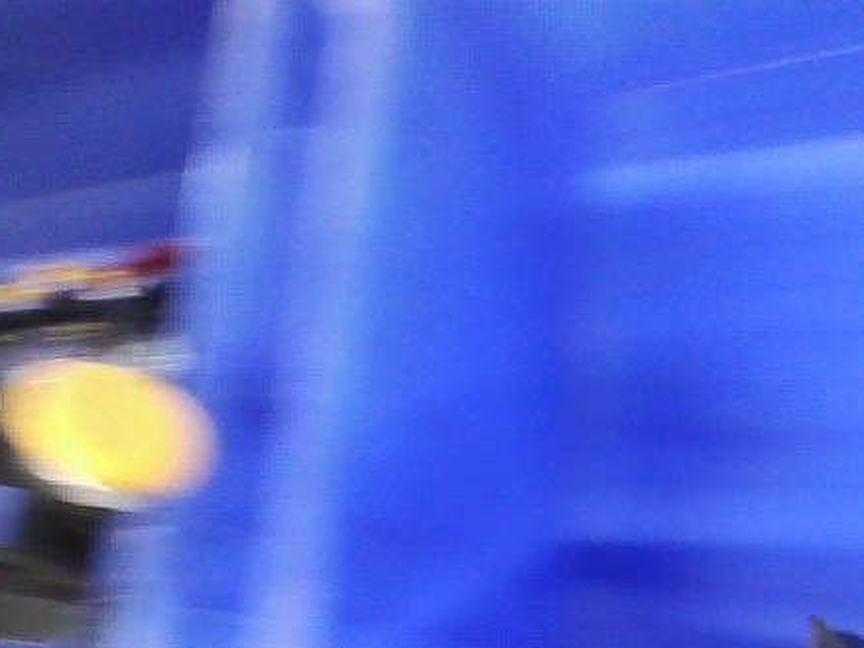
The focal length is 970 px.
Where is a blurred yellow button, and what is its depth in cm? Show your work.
Location: (99, 428)
Edge pixels: (95, 507), (114, 363)
Size in the image = sqrt((114 - 95)^2 + (507 - 363)^2) = 145 px
Actual size: about 3.5 cm
Depth = focal length * actual size / size in the image = 970 * 3.5 / 145 = 23.4 cm
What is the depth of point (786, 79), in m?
0.42
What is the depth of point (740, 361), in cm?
39.9
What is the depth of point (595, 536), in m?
0.40
